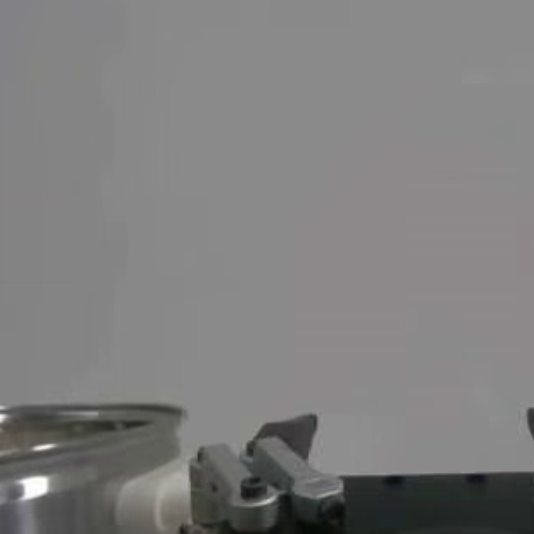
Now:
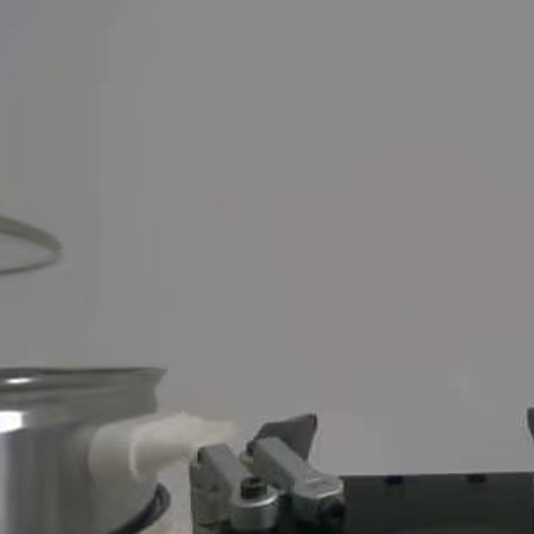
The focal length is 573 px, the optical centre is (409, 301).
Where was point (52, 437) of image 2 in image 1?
[79, 497]
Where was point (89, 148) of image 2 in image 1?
[100, 172]
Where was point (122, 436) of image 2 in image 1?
[147, 489]
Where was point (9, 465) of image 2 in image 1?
[38, 530]
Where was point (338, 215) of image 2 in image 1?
[350, 234]
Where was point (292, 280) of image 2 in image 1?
[305, 299]
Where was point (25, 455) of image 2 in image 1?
[52, 518]
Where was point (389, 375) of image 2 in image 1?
[404, 392]
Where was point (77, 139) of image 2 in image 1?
[88, 164]
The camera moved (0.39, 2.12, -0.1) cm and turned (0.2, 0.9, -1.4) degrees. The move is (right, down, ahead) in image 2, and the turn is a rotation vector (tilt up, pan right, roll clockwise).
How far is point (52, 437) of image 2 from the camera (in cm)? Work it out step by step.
Match in image 1: (79, 497)
Lens distortion: small
Corrected for the turn = (79, 497) rotated by (-0.2, -0.9, 1.4) degrees = (62, 493)
Disparity in y = 493 − 437 = 56 px
Pixels from centre = 493 − 301 = 192 px
Depth = (focal length × move down − pixels from centre × move ahead) / disparity = (573 × 2.12 − 192 × (-0.1)) / 56 = (1214.76 − (-19.2)) / 56 = 1233.96 / 56 = 22.0 cm
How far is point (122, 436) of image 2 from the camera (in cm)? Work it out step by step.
Match in image 1: (147, 489)
Lens distortion: small
Corrected for the turn = (147, 489) rotated by (-0.2, -0.9, 1.4) degrees = (131, 486)
Disparity in y = 486 − 436 = 50 px
Pixels from centre = 486 − 301 = 185 px
Depth = (focal length × move down − pixels from centre × move ahead) / disparity = (573 × 2.12 − 185 × (-0.1)) / 50 = (1214.76 − (-18.5)) / 50 = 1233.26 / 50 = 24.7 cm
